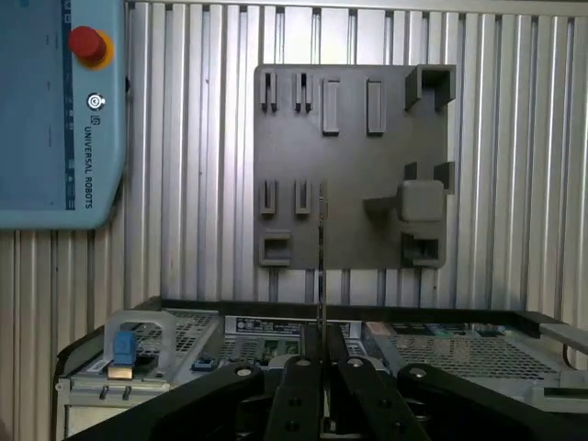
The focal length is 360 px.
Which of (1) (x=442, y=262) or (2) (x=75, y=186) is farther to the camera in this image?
(1) (x=442, y=262)

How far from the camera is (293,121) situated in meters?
0.38

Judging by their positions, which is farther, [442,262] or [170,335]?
[442,262]

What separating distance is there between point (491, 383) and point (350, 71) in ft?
1.03

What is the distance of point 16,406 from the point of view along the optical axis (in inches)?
15.25

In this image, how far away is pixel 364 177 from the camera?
386 mm

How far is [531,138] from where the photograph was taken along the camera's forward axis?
1.305 ft

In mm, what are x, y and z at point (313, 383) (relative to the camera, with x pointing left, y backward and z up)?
(-5, -94, -42)

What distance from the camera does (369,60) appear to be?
1.280 ft

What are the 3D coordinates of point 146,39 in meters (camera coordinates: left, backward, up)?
(0.158, -0.385, 0.199)

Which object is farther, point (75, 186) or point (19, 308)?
point (19, 308)

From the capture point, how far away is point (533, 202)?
15.64 inches

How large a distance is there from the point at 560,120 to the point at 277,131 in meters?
0.32

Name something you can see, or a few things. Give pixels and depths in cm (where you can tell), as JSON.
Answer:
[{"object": "stick", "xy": [321, 249]}, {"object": "fixture plate", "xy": [368, 166], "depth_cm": 38.5}]

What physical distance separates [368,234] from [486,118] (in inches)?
7.27

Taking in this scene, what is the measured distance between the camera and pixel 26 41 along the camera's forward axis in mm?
350

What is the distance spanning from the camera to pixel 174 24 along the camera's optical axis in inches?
15.17

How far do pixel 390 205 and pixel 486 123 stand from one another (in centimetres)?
18.1
